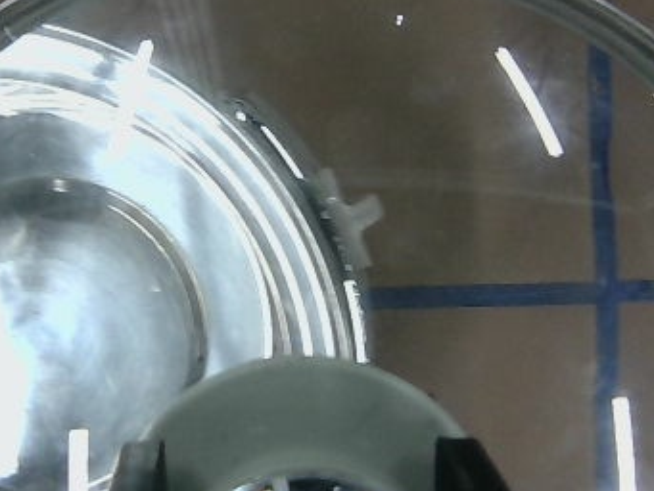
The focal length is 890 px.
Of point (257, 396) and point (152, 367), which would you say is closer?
point (257, 396)

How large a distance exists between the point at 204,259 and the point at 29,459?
0.085m

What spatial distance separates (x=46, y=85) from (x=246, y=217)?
7.4 centimetres

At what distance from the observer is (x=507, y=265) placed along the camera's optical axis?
1.373 ft

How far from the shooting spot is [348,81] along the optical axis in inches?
15.77

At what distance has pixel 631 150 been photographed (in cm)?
41.5

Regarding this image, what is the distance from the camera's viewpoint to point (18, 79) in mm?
229

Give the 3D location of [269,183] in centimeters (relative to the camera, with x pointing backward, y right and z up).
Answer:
(-27.1, -1.8, 1.9)

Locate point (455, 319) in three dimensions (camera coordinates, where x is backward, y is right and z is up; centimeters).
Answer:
(-42.0, 5.8, -3.3)

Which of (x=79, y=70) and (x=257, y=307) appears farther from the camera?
(x=257, y=307)

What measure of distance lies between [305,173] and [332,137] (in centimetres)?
13.3

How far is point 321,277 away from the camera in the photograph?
282mm

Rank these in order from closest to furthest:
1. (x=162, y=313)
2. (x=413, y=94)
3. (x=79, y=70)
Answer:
(x=79, y=70)
(x=162, y=313)
(x=413, y=94)

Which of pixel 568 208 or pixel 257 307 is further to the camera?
pixel 568 208

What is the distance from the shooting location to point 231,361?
0.961 ft

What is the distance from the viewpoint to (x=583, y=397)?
42.6cm

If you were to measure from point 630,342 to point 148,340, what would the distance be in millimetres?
240

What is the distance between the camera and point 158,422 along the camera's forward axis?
0.518 ft

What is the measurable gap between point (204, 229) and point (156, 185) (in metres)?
0.021

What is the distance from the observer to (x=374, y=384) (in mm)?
161

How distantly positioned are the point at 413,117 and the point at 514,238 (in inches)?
2.84

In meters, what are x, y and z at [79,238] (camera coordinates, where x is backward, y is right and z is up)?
(-0.278, -0.079, 0.002)

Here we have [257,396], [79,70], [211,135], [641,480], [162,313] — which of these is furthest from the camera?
[641,480]
